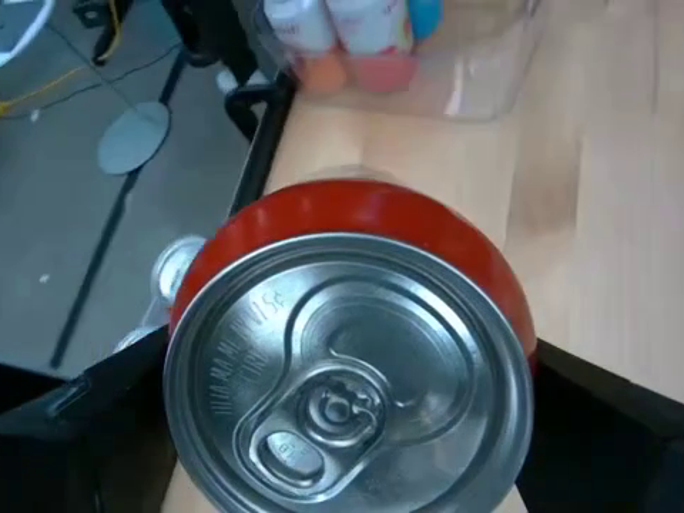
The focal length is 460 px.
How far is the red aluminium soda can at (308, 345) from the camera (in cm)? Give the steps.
Actual size ≈ 5.7 cm
Endpoints: (170, 345), (535, 345)
Apparent size = 535 - 170 = 365 px
Depth = focal length * actual size / apparent size = 460 * 5.7 / 365 = 7.2 cm
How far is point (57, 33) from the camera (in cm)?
291.2
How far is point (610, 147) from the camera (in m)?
0.362
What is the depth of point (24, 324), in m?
1.951
